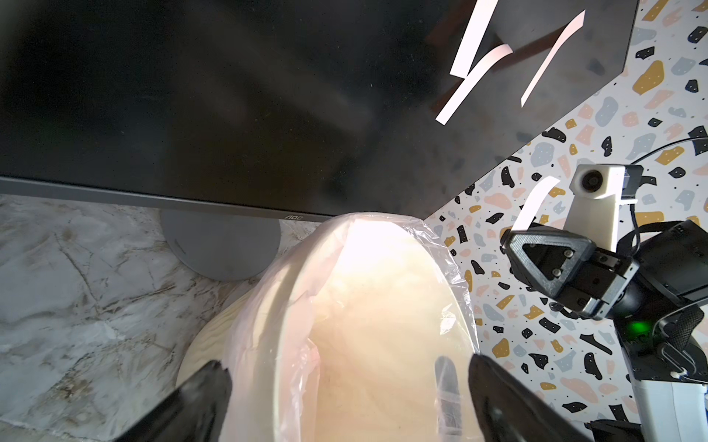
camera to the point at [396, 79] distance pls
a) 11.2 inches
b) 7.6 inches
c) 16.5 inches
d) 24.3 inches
b

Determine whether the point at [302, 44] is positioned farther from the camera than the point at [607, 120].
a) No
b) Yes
a

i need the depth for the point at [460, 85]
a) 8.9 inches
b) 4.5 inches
a

